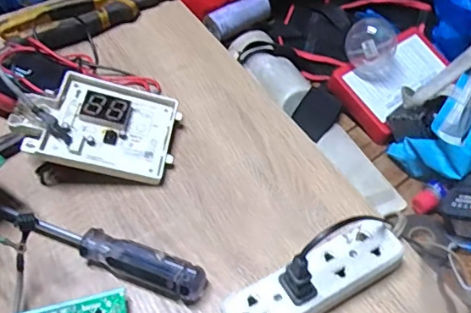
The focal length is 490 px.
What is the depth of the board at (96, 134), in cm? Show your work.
Edge pixels: (7, 120), (172, 157)
Actual span ≈ 15.6 cm
Apparent span = √((172 - 7)² + (157 - 120)²) = 169 px
Depth = focal length × actual span / apparent span = 490 × 15.6 / 169 = 45.2 cm
